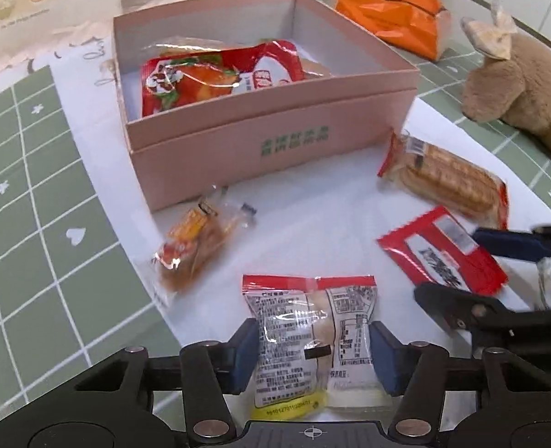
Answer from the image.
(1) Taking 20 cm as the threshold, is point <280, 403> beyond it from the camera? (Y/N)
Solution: N
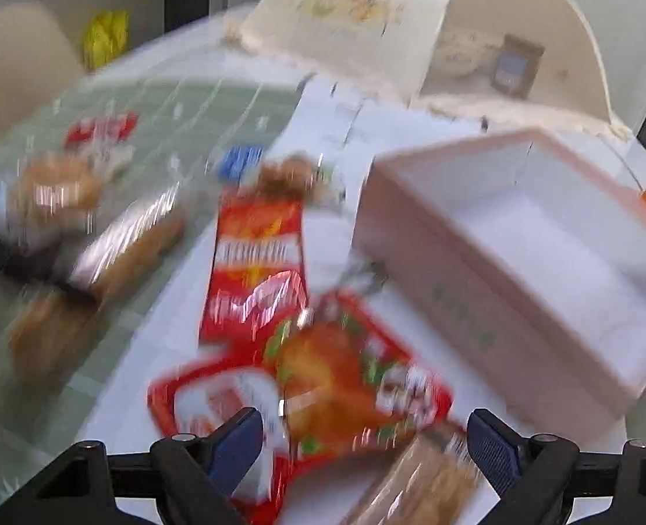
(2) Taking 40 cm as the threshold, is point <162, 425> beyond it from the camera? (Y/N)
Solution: N
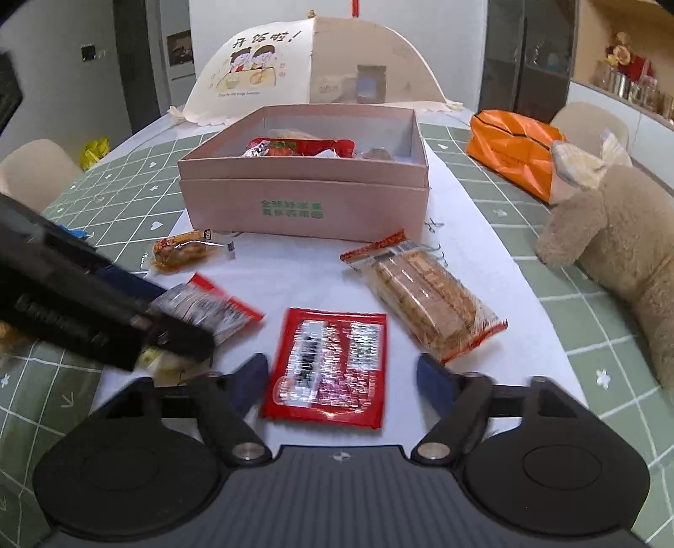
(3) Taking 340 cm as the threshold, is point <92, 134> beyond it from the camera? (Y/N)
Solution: N
